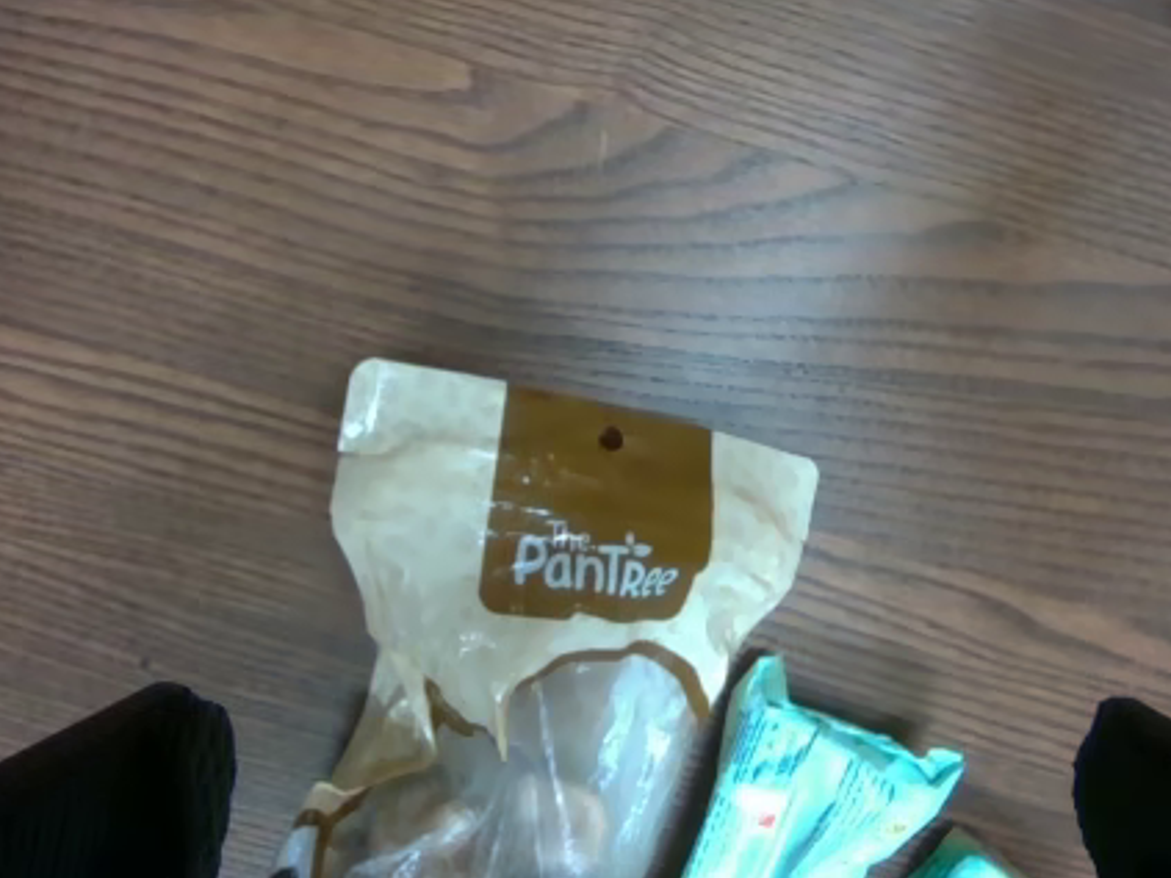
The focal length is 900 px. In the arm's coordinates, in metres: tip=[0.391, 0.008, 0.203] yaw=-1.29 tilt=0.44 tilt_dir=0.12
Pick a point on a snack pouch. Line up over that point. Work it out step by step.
Snack pouch: pixel (571, 530)
Where the gripper would land: (600, 530)
Gap right in the image ≈ -0.008 m
Gap up in the image ≈ 0.000 m
Image right, in the arm's axes = (cos(yaw), sin(yaw)) = (cos(-1.29), sin(-1.29)) = (0.277, -0.961)
Image up, in the arm's axes = (-sin(yaw), cos(yaw)) = (0.961, 0.277)
Move = gap right * image right + gap up * image up = -0.008 * (0.277, -0.961) + 0.000 * (0.961, 0.277) = (-0.002, 0.008) m
New position = tip + move = (0.391, 0.008) + (-0.002, 0.008) = (0.389, 0.016) m
Distance to move = sqrt((-0.002)^2 + 0.008^2) = 0.008 m
Already lined up (within 0.02 m)? 0.008 < 0.02, so yes
